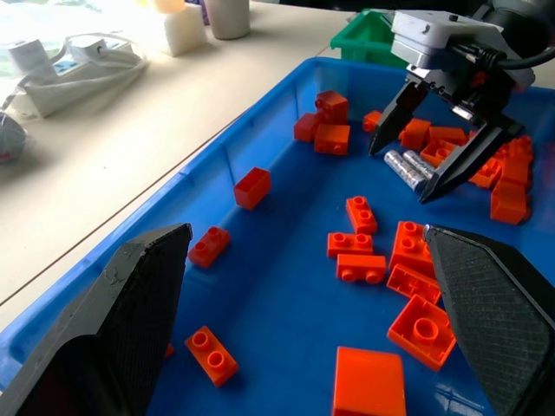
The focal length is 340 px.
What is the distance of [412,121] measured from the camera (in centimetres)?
32.3

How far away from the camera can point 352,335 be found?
20.0 cm

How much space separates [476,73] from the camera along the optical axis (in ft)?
0.68

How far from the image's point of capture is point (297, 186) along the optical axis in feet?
0.98

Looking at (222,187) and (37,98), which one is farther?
(37,98)

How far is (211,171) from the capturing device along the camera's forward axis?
0.812ft

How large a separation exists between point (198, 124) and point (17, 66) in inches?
8.62

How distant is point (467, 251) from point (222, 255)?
18.8 centimetres

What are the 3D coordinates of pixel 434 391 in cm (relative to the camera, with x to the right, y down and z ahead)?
(8.1, 9.4, 17.4)

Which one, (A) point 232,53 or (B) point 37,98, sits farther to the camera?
(A) point 232,53

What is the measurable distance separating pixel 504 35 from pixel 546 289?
226mm

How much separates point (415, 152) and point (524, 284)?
246 millimetres

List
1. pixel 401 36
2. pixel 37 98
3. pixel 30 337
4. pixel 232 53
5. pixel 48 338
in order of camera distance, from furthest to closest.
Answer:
1. pixel 232 53
2. pixel 37 98
3. pixel 401 36
4. pixel 30 337
5. pixel 48 338

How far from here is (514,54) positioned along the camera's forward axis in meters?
0.20

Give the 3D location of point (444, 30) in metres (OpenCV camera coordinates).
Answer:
(0.094, -0.100, 0.188)

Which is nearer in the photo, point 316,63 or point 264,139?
point 264,139

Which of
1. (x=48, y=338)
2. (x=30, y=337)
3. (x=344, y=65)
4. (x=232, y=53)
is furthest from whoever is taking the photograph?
(x=232, y=53)

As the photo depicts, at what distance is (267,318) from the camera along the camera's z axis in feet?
0.69

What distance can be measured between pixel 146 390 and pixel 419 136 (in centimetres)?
30.9

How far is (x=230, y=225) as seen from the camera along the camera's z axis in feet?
0.88

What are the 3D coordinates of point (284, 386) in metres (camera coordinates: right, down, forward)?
(0.004, 0.095, 0.183)

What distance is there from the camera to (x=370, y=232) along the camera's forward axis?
0.25 meters

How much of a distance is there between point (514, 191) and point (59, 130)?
18.19 inches
